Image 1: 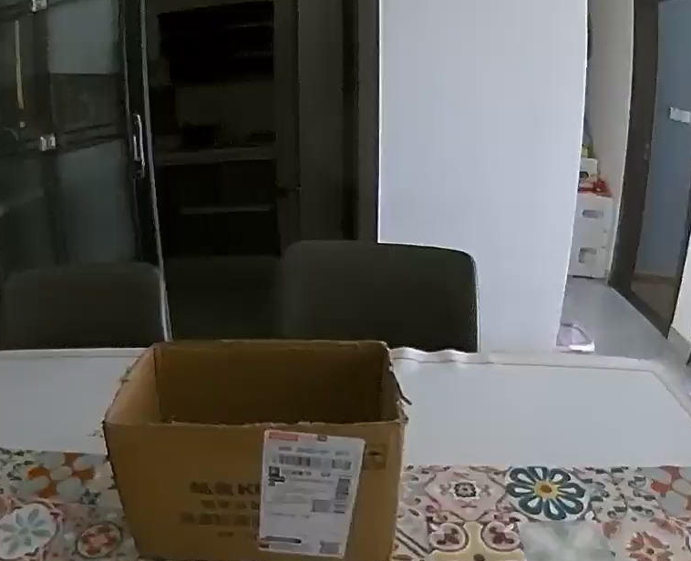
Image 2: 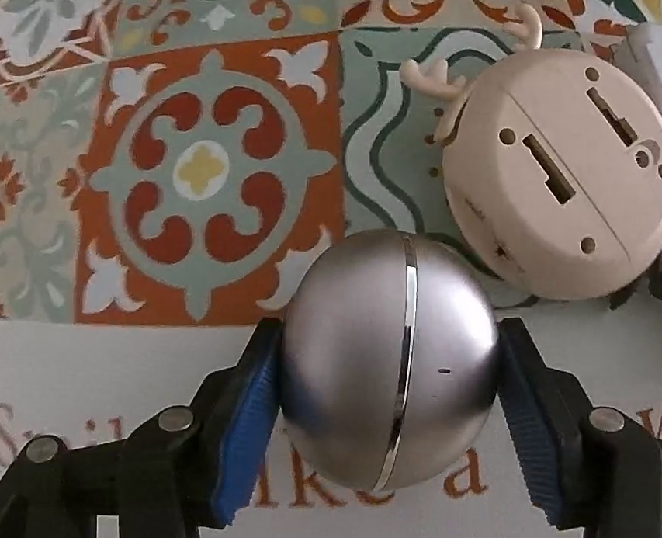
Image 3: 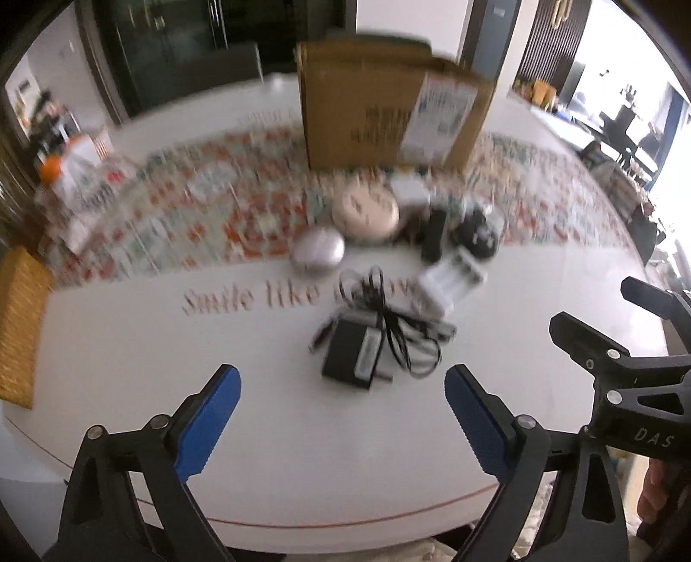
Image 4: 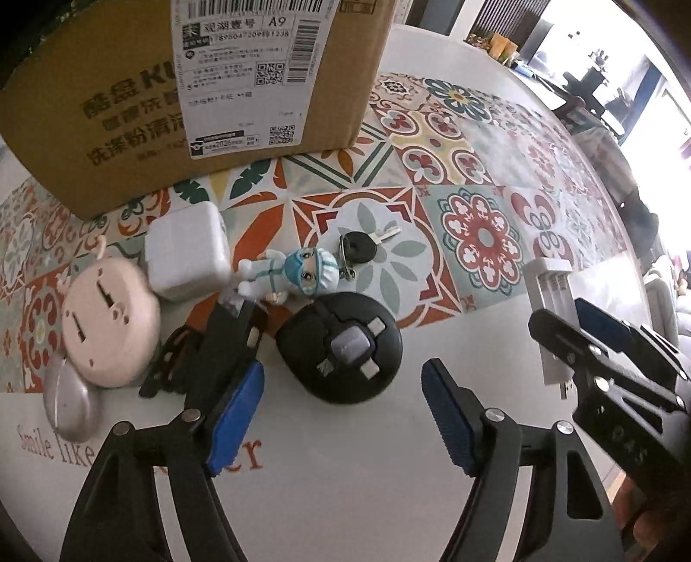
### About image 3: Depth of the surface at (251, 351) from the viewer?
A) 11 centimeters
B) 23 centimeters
B) 23 centimeters

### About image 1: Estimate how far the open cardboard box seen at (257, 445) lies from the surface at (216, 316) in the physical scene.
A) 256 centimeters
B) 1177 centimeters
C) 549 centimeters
A) 256 centimeters

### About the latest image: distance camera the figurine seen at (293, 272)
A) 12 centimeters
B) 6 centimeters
A) 12 centimeters

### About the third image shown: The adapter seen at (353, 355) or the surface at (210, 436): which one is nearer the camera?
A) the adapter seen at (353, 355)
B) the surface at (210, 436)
B) the surface at (210, 436)

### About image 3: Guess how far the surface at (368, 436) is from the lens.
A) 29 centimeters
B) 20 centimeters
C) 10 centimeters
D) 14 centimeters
B) 20 centimeters

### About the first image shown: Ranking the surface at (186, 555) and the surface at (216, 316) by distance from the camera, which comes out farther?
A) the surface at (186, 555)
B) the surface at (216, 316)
B) the surface at (216, 316)

